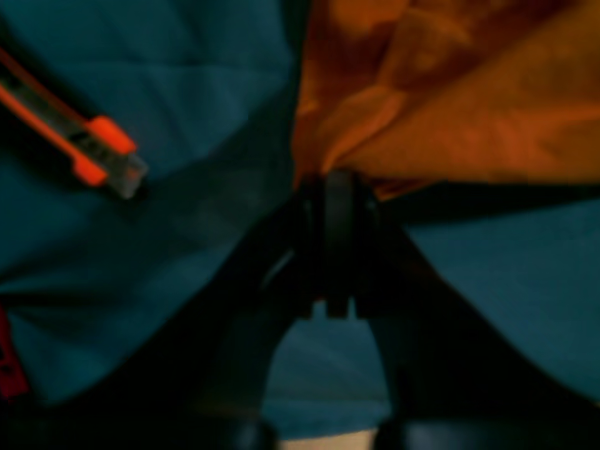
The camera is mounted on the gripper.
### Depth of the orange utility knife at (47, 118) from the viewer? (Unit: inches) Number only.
7.1

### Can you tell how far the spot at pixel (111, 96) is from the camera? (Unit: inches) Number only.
7.4

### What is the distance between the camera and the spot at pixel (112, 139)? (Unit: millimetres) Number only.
182

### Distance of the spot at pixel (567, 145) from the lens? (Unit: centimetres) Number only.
15.4

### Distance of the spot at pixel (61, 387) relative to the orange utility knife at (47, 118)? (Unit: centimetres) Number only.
14.0

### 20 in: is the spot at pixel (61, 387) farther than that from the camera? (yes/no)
no

